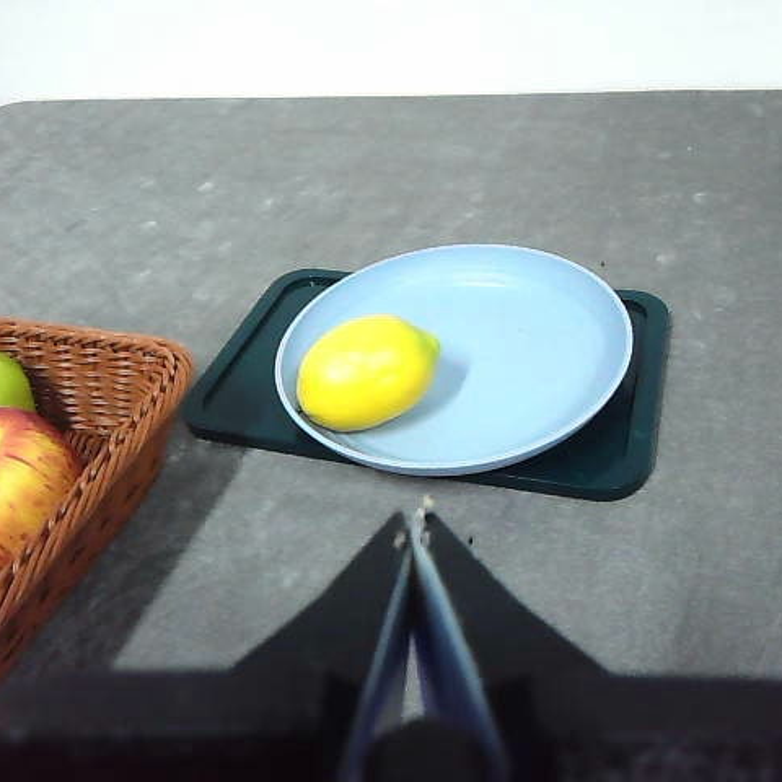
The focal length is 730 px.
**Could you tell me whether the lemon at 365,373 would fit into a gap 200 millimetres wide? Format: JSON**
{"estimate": true}

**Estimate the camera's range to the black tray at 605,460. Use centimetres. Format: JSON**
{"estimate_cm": 36.5}

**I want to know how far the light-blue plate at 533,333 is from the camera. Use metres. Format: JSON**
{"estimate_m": 0.436}

